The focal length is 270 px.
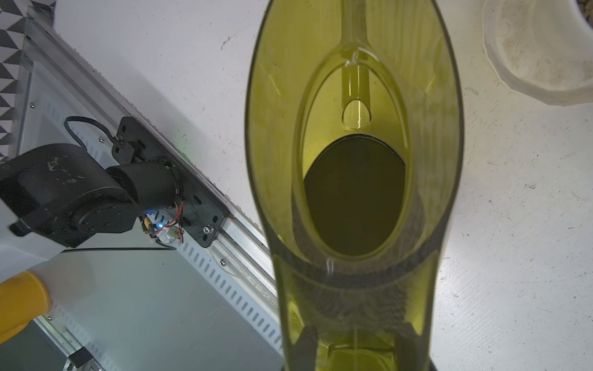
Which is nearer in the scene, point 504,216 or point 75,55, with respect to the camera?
point 504,216

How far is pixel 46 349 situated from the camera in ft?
2.069

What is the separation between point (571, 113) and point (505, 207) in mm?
90

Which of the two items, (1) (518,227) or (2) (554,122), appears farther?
(1) (518,227)

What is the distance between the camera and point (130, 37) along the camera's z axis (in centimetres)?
37.0

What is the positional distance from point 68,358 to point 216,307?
385mm

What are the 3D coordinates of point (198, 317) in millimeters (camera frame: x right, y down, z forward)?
(-143, 189, 437)

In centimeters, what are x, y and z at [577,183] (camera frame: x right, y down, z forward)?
(24.4, -0.2, 19.3)

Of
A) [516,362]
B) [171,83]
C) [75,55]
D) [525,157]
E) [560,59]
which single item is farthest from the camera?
[75,55]

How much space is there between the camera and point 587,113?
0.589 feet

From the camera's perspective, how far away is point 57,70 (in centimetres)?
44.1

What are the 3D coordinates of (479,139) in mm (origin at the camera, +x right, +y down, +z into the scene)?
(169, -39, 219)

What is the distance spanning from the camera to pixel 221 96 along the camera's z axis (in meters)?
0.329

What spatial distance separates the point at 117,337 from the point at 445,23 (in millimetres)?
681

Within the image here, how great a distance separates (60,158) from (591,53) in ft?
1.386

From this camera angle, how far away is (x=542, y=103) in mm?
190

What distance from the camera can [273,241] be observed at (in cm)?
6.9

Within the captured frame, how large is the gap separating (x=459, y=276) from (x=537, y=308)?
77 millimetres

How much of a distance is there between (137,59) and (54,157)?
152mm

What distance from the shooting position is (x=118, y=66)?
390 millimetres

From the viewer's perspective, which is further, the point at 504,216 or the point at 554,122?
the point at 504,216

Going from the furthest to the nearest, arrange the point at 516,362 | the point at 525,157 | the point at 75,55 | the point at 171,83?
the point at 75,55 > the point at 171,83 > the point at 516,362 > the point at 525,157

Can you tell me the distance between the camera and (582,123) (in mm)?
182
